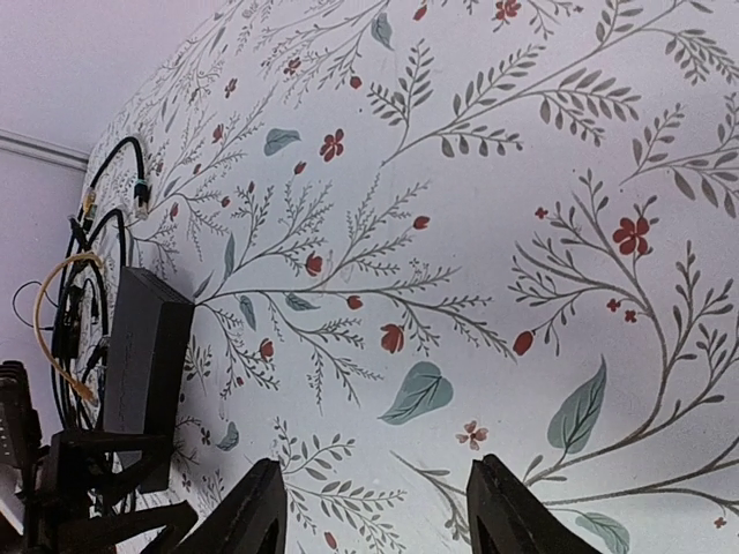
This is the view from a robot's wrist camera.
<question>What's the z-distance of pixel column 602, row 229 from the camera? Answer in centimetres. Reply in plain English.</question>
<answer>Depth: 11.3 centimetres.</answer>
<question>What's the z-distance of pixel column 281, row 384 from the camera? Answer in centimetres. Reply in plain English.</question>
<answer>Depth: 18.9 centimetres.</answer>
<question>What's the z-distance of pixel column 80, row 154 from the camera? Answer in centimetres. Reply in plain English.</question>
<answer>Depth: 58.5 centimetres.</answer>
